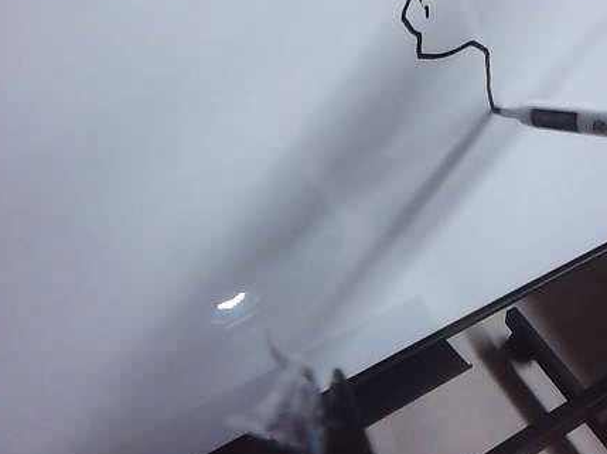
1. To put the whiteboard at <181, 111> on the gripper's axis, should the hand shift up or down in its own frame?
down
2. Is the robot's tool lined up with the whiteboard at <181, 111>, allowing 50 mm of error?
no
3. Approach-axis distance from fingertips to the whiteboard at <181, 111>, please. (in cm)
~17.8 cm
